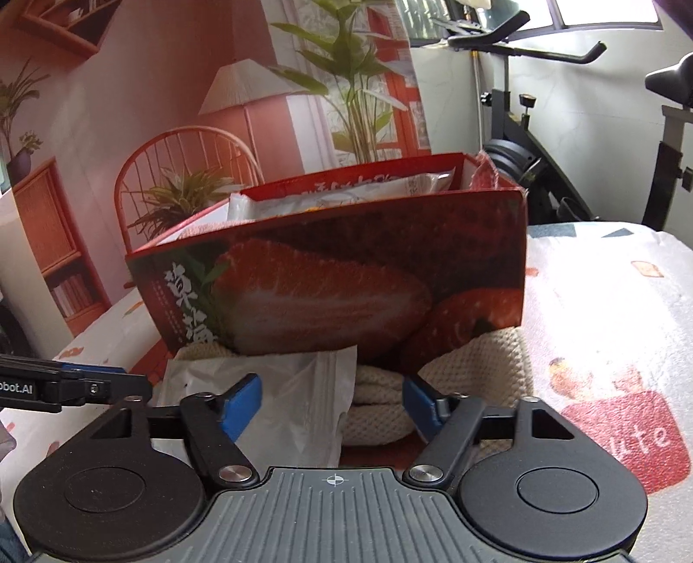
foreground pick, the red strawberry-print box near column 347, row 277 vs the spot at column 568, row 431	The spot at column 568, row 431
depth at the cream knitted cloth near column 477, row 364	0.179m
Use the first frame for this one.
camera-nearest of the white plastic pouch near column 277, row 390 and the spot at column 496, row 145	The white plastic pouch near column 277, row 390
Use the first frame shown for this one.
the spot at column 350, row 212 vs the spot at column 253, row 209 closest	The spot at column 350, row 212
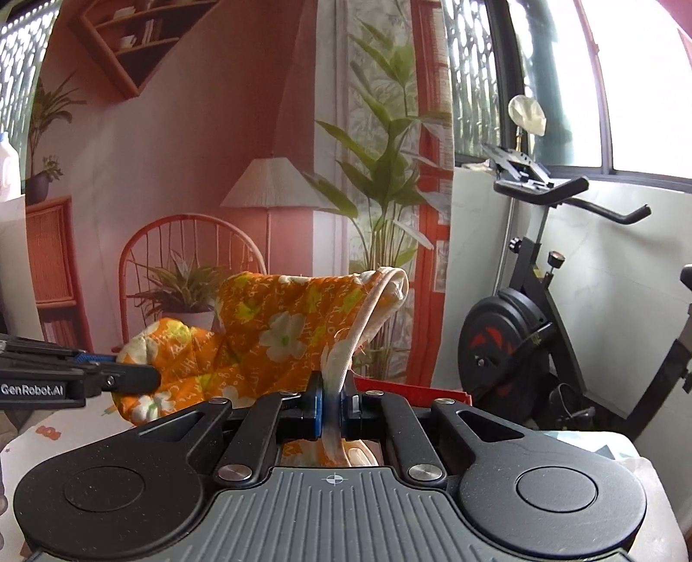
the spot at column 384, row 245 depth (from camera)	0.852m
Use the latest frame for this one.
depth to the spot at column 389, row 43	0.684m
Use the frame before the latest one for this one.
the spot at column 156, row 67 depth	0.584m
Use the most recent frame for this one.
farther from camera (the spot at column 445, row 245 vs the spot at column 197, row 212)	The spot at column 445, row 245
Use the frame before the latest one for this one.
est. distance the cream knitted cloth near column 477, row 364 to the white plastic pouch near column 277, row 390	0.130m
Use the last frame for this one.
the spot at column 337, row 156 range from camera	0.762m
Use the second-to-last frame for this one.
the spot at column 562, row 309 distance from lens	0.252m
